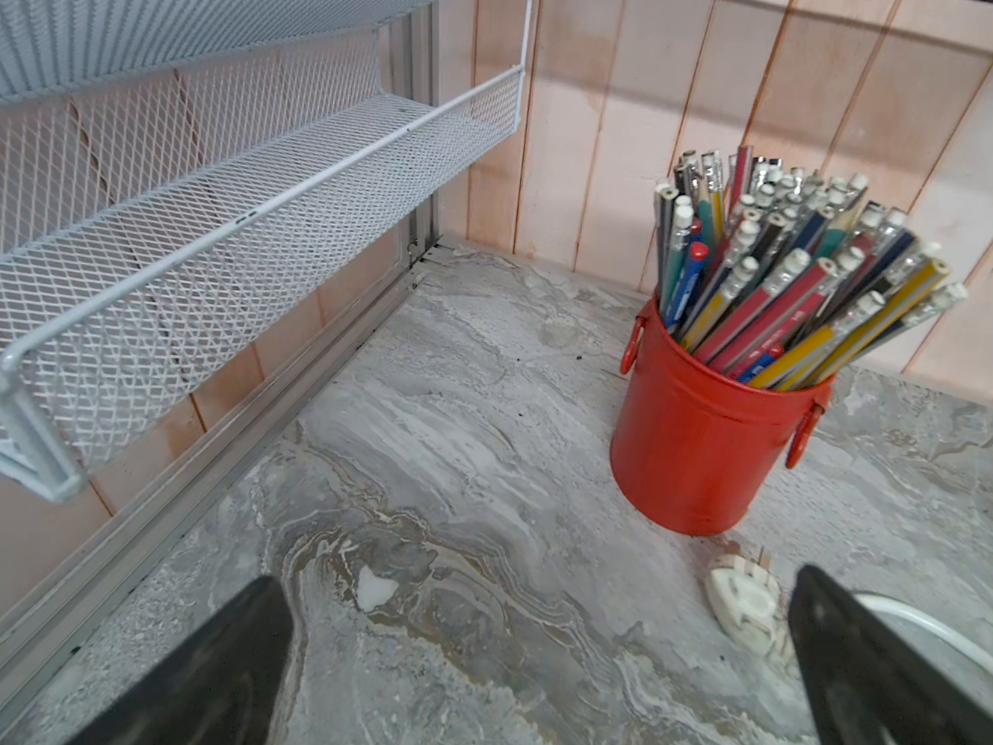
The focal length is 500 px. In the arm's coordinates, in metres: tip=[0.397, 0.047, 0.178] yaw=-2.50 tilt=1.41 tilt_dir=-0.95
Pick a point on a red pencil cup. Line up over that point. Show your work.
Red pencil cup: at (697, 456)
Spot straight below the gripper: below the picture
Error right in the picture ≈ 0.093 m
Error up in the picture ≈ 0.119 m
Picture right, in the arm's axes = (cos(yaw), sin(yaw)) = (cos(-2.50), sin(-2.50)) = (-0.801, -0.598)
Picture up, in the arm's axes = (-sin(yaw), cos(yaw)) = (0.598, -0.801)
Move = error right * picture right + error up * picture up = 0.093 * (-0.801, -0.598) + 0.119 * (0.598, -0.801) = (-0.003, -0.151) m
Target = tip + move = (0.397, 0.047) + (-0.003, -0.151) = (0.394, -0.104) m
Distance to move = sqrt((-0.003)^2 + (-0.151)^2) = 0.151 m
Lined up already (within 0.02 m)? 0.151 >= 0.02, so no
